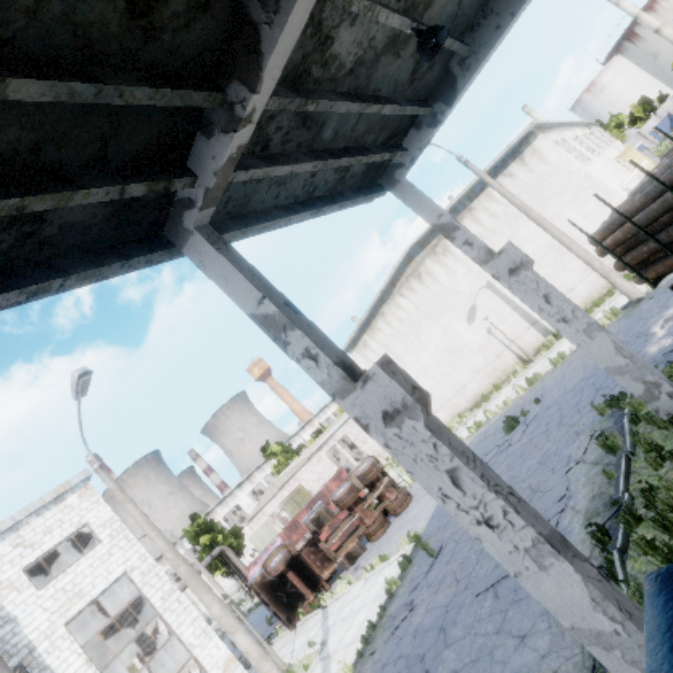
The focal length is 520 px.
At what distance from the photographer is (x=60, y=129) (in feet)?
13.8

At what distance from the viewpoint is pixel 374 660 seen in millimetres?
13736

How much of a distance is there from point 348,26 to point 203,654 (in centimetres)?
2163

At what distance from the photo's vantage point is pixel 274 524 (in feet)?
146

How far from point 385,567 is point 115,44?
64.2ft

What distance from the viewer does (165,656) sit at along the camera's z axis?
22.7 m

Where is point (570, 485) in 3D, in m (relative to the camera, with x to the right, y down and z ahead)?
(5.39, 3.46, 12.75)

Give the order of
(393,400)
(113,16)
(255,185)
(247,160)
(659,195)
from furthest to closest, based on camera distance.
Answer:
(659,195) → (255,185) → (247,160) → (393,400) → (113,16)

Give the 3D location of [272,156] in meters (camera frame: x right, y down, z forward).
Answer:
(-0.95, -2.61, 7.34)

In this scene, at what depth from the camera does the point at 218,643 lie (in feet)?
66.9

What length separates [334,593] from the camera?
71.8ft

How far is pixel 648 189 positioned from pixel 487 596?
9.20 meters

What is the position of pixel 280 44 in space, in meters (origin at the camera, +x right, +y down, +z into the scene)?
(-0.56, -2.85, 4.92)

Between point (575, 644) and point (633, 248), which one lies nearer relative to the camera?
point (575, 644)

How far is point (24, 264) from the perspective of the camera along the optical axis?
4.88 metres

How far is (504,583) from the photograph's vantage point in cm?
1149

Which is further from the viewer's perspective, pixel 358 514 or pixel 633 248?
pixel 358 514

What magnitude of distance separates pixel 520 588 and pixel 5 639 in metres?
16.7

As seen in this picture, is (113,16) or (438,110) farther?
(438,110)

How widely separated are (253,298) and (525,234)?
936 inches

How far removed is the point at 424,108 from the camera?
10580mm

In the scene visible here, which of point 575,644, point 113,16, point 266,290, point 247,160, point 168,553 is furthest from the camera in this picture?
point 168,553

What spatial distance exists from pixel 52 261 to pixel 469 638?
1053 centimetres
